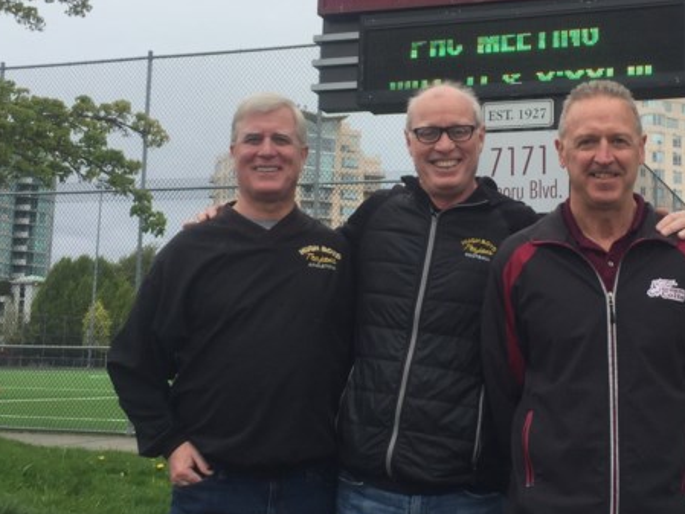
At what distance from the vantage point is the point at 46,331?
1435 cm

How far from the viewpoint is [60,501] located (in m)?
8.35

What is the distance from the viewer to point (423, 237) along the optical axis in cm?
304

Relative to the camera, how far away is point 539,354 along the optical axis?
2.60 meters

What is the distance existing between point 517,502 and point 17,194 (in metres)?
13.1

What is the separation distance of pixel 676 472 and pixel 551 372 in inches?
14.2

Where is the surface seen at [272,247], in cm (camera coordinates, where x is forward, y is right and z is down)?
(316, -20, -3)

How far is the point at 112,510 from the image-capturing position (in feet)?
26.2

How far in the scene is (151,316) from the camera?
319cm

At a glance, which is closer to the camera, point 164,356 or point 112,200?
point 164,356

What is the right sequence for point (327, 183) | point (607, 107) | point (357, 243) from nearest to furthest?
1. point (607, 107)
2. point (357, 243)
3. point (327, 183)

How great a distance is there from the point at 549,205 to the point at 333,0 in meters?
2.17

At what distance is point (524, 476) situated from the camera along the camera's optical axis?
102 inches

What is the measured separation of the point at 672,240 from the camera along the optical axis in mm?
2633

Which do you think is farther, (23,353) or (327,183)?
(23,353)

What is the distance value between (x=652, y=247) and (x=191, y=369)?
52.2 inches

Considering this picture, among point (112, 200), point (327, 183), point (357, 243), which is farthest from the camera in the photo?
point (112, 200)

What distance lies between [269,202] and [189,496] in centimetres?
85

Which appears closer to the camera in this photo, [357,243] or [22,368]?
[357,243]

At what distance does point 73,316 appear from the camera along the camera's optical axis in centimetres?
1419

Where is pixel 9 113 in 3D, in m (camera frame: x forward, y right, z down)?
(12.89, -3.75, -1.64)

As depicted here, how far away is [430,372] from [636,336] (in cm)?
58

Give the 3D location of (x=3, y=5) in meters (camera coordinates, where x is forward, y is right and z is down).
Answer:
(13.14, -3.91, -2.93)
